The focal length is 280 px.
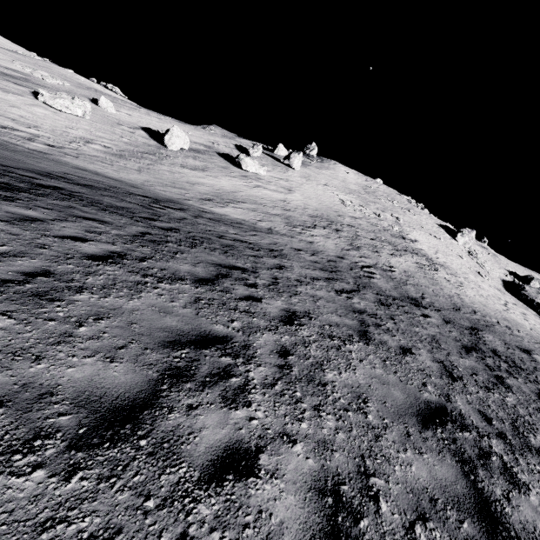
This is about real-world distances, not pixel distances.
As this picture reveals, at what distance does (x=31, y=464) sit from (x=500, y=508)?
490 centimetres

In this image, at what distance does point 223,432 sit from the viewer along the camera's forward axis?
288 centimetres

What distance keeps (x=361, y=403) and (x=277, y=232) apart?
13.5 meters

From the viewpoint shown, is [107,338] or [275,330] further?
[275,330]

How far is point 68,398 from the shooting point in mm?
2606

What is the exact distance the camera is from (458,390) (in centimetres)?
595

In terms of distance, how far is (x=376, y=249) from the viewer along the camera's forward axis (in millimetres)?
21659

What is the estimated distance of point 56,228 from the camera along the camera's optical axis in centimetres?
626

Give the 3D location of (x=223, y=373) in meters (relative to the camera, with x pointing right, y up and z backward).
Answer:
(-0.62, -1.40, -3.75)

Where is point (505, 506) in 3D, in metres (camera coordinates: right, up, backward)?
(2.87, -2.88, -3.38)

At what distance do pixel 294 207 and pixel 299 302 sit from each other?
18.8 meters

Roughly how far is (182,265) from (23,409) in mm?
4755

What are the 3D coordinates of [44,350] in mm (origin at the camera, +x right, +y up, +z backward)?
(-2459, -882, -3022)

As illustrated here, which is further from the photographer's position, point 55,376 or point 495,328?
point 495,328

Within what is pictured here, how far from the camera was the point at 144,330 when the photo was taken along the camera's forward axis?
157 inches

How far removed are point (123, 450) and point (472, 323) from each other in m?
15.2

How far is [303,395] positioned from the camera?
394cm

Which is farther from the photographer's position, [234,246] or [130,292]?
[234,246]

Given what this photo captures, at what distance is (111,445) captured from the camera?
7.73 feet

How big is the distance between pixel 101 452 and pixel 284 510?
1621 millimetres

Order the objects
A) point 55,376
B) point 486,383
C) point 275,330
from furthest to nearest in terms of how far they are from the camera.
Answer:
point 486,383 > point 275,330 > point 55,376

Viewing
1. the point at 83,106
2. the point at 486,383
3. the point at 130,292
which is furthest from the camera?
the point at 83,106

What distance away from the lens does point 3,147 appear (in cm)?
1318
